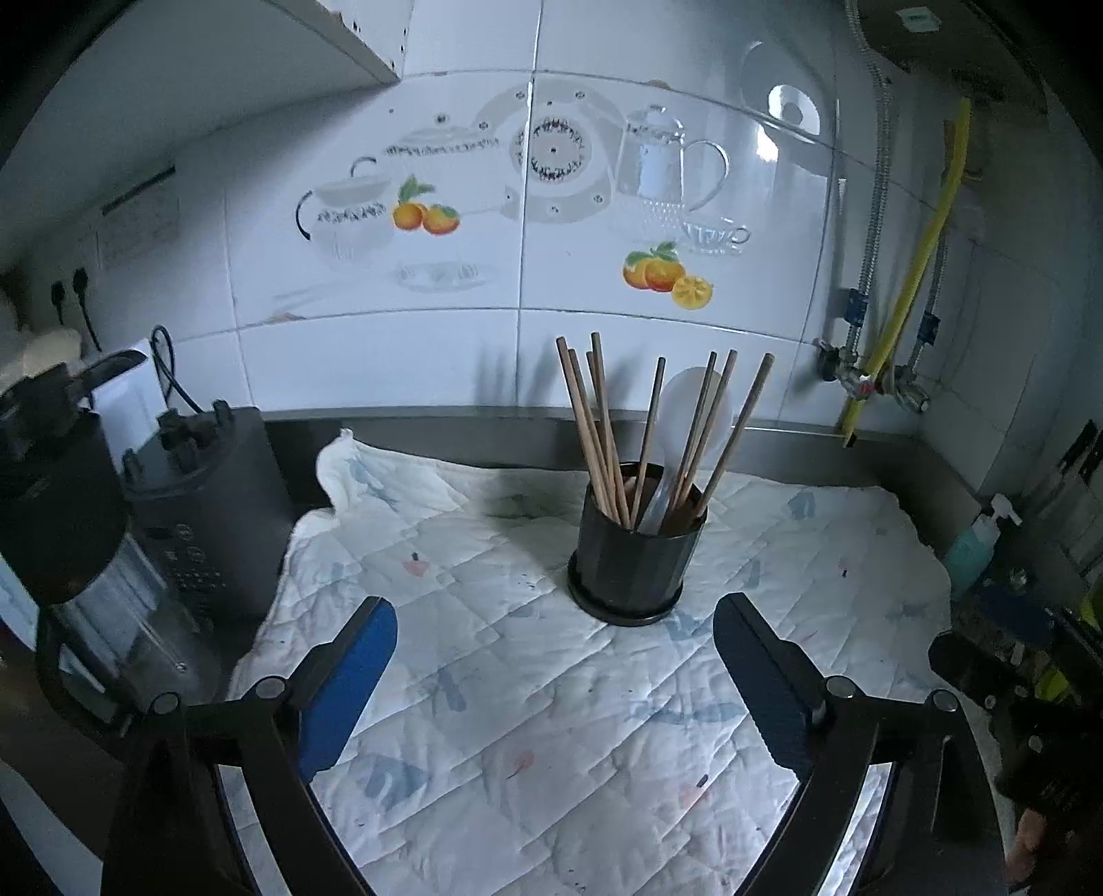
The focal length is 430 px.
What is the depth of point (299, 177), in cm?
28.3
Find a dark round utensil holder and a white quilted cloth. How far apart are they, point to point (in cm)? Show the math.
Dark round utensil holder: pixel (622, 573), depth ≈ 33.5 cm
White quilted cloth: pixel (534, 748), depth ≈ 26.7 cm
Gap across the image ≈ 13.9 cm
Depth gap = 33.5 − 26.7 = 6.8 cm
Total distance = √(gap across the image² + depth gap²) = √(13.9² + 6.8²) = 15.5 cm
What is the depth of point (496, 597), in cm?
38.2
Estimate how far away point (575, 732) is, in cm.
27.8
